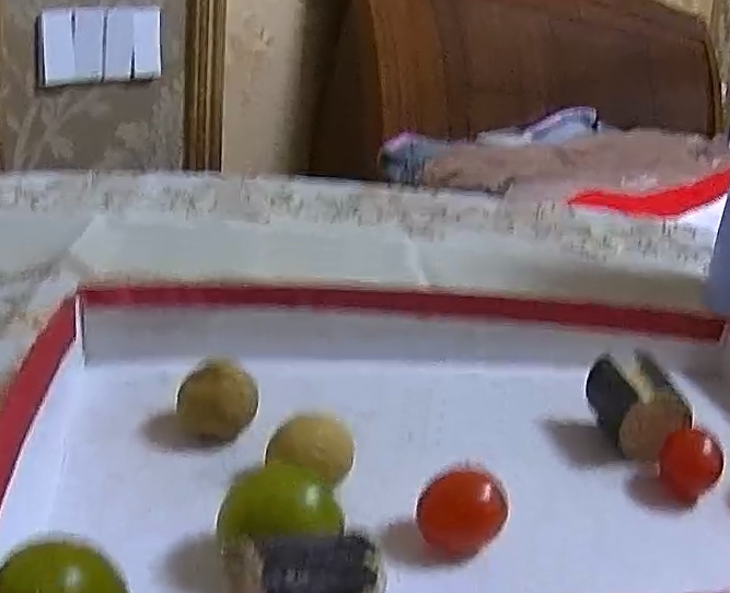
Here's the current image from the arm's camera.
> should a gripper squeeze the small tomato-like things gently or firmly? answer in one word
gently
> Which is farther from the spot the photo was taken from, point [661, 35] or point [91, 84]?
I think point [661, 35].
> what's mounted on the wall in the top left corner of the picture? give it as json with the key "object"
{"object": "white light switch panel"}
> Give the depth of the wooden headboard at [503, 50] relative to the camera. Roughly is fine.
The camera is 154 cm from the wooden headboard at [503, 50].
> is the camera less than 99 cm away from point [577, 233]
Yes
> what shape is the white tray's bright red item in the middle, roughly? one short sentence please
it's roughly round, like a slightly oval ball.
